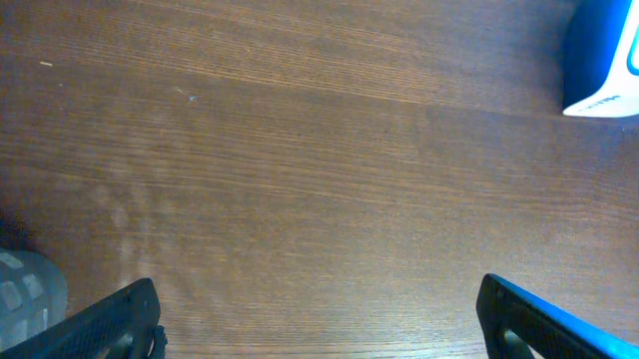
Input: Along the direction of approach, how far does the white barcode scanner near 602,38 lie ahead of the tips? No need to be exact.
Output: ~258 millimeters
Input: What two moves in the plane perpendicular to the gripper's axis would put the TCP in line with the white barcode scanner near 602,38? No need to be exact.
Output: right by 263 millimeters / up by 59 millimeters
